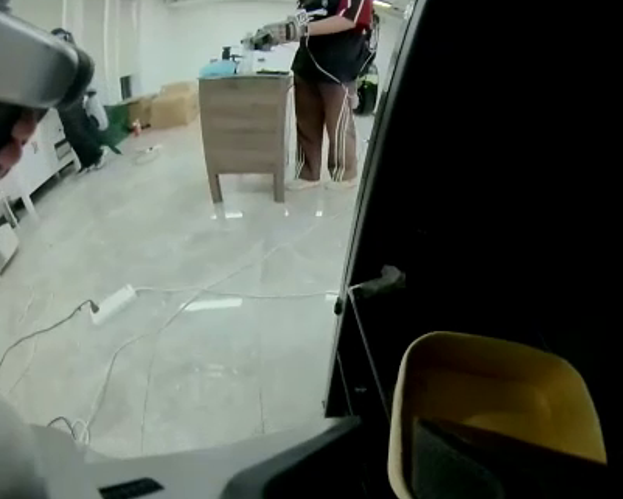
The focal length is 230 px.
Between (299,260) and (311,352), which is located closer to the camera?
(311,352)

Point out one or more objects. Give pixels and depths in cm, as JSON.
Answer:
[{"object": "yellow container", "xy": [499, 387], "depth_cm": 10.8}]

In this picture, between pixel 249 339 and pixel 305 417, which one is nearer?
pixel 305 417

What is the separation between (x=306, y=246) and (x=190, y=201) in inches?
36.62

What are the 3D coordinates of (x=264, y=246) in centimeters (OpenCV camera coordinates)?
(-23.9, -1.8, 126.3)

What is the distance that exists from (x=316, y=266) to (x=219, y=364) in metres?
0.593

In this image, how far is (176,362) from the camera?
82.8cm

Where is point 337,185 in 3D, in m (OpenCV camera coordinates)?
(0.176, -0.458, 1.712)

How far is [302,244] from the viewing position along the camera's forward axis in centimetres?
126.1

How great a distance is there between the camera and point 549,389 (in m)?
0.094

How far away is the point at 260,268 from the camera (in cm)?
115.0

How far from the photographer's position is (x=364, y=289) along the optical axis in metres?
0.217

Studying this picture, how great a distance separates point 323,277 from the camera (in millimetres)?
1090

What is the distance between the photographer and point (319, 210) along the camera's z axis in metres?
1.499

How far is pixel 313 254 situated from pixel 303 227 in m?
0.224

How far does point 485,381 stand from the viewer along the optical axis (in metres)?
0.113

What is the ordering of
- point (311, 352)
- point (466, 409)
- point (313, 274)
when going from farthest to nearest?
point (313, 274)
point (311, 352)
point (466, 409)

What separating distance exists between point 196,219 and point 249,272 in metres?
0.600
